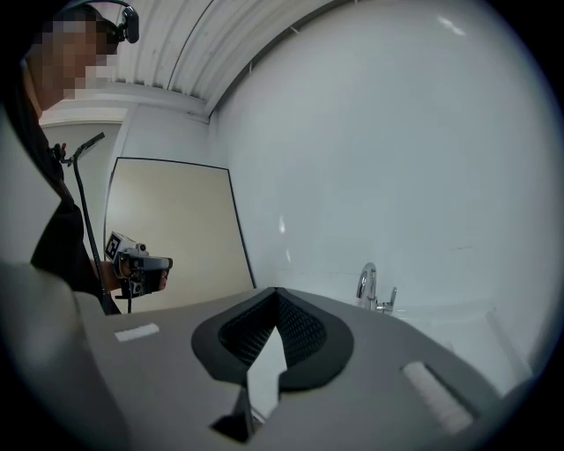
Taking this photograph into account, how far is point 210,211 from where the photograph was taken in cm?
89.8

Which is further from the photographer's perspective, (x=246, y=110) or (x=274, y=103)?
(x=246, y=110)

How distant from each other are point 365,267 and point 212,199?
1.018m

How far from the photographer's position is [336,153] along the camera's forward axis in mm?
515

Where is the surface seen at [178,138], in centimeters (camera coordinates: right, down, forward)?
(-111.9, -92.6, 110.6)

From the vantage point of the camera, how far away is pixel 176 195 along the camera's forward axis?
2.482 feet

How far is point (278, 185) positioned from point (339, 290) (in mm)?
628

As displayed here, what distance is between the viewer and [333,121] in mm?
501

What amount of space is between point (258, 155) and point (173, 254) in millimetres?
830

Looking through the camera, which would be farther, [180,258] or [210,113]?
[210,113]

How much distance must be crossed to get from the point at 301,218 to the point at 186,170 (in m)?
0.920

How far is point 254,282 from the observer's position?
94.9cm

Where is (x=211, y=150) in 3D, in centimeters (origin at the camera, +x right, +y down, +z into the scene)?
(-79.3, -83.4, 131.6)

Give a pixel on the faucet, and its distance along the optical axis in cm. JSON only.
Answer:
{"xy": [370, 286], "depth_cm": 39.0}

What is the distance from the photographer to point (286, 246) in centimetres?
72.9

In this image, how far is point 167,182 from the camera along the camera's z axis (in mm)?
731

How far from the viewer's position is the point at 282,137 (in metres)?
0.707

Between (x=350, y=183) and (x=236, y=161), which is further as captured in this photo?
(x=236, y=161)
